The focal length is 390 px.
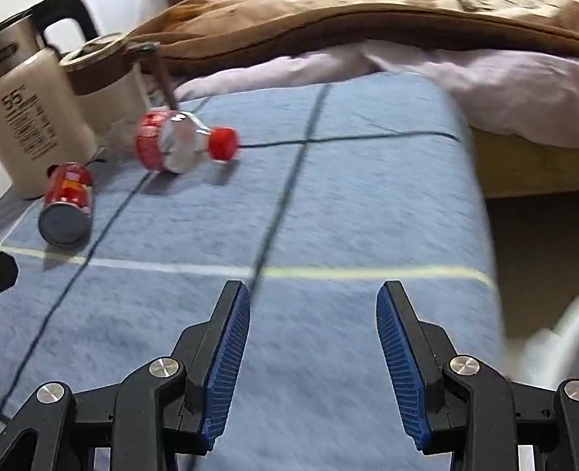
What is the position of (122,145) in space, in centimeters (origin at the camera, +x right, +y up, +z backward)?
(-19.0, 9.8, -40.4)

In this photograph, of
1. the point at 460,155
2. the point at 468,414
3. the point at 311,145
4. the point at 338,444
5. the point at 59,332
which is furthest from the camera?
the point at 311,145

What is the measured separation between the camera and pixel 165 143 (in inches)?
13.25

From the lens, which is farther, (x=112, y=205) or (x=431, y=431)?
(x=112, y=205)

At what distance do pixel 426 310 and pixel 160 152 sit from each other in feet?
0.855

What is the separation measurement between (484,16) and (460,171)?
0.383 metres

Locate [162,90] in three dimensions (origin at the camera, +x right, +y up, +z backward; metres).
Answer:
(-0.144, 0.159, -0.400)

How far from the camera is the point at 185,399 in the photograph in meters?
0.076

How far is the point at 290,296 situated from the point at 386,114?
215 millimetres

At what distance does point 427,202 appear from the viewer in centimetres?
25.7

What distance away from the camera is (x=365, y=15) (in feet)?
1.756

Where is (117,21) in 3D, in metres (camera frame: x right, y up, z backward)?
(-0.944, 1.116, -1.722)

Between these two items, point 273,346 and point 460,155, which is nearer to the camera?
point 273,346

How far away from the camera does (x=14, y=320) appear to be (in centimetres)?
26.5

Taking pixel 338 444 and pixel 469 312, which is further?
pixel 469 312

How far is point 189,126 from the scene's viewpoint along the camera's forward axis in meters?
0.350

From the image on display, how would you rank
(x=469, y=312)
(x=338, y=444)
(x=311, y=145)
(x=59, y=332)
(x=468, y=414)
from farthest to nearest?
1. (x=311, y=145)
2. (x=59, y=332)
3. (x=469, y=312)
4. (x=338, y=444)
5. (x=468, y=414)

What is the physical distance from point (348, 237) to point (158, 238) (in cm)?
14.9

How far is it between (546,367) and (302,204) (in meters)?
0.197

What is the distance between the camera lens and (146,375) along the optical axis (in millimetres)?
78

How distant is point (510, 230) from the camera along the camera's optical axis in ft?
2.290

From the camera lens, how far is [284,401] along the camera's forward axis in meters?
0.184

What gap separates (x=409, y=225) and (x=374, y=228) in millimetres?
23
